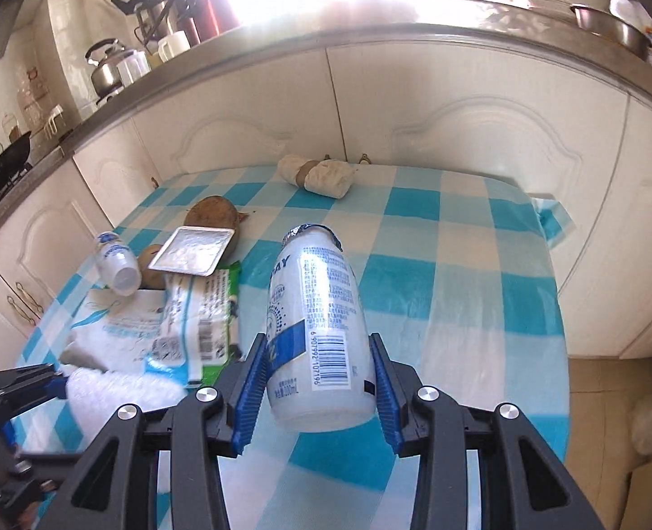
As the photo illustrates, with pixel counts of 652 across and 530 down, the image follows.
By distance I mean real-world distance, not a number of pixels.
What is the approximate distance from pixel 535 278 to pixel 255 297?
0.227 meters

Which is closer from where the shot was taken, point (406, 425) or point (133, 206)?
point (406, 425)

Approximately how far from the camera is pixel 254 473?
11.8cm

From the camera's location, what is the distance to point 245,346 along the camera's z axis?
0.182 m

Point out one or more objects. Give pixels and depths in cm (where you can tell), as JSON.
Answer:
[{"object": "blue label", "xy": [287, 344], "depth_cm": 9.4}, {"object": "blue-and-white checked cloth", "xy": [455, 298], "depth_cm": 18.1}, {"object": "floor", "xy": [608, 387]}]

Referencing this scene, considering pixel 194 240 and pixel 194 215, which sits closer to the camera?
pixel 194 240

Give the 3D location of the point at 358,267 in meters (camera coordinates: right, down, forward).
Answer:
(0.025, 0.002, 0.218)

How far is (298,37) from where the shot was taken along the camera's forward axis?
23.7 centimetres

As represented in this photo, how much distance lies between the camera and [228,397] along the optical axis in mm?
76

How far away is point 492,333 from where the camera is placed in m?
0.155

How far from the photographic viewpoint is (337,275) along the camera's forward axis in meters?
0.111

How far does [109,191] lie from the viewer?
59.3 cm

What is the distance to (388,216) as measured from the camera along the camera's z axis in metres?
0.259

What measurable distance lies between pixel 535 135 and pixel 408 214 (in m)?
0.204

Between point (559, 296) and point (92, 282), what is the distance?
1.701 ft

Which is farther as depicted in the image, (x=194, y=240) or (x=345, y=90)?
(x=345, y=90)

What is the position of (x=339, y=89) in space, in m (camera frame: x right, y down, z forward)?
(0.017, -0.212, 0.287)

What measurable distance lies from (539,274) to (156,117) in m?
0.586
